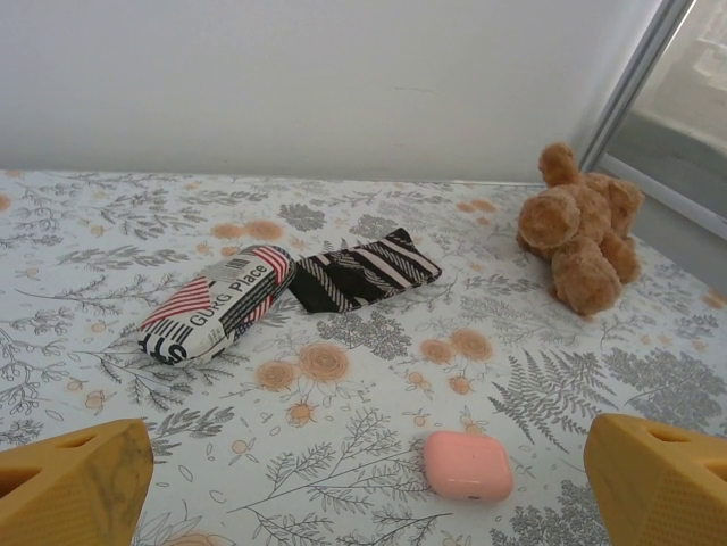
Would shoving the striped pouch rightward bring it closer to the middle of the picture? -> yes
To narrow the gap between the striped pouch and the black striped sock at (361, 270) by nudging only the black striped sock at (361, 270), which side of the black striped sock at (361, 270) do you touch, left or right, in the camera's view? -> right
